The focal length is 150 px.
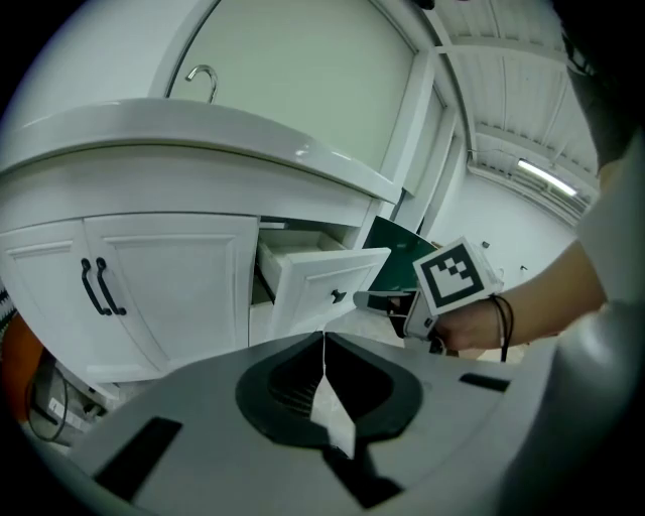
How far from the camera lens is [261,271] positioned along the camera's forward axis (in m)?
0.325

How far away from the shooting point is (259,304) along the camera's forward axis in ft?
1.188

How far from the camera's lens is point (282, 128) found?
163 millimetres

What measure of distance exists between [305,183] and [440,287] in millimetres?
266

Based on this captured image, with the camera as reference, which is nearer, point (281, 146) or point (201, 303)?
point (281, 146)

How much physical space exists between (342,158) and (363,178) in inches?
2.92

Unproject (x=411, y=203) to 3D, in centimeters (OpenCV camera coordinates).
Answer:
(130.3, -80.9, 197.1)

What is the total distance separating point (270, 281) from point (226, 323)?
6.77 inches

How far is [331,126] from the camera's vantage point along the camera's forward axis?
0.825 metres

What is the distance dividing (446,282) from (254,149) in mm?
273

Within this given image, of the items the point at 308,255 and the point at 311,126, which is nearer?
the point at 308,255

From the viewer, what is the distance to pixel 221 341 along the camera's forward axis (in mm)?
342

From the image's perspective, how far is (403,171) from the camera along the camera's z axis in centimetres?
122.7

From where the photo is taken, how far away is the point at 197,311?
261 millimetres

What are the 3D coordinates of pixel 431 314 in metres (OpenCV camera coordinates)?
(0.115, 0.060, 0.135)

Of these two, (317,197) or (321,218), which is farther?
(321,218)

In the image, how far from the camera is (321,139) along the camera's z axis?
0.852 metres
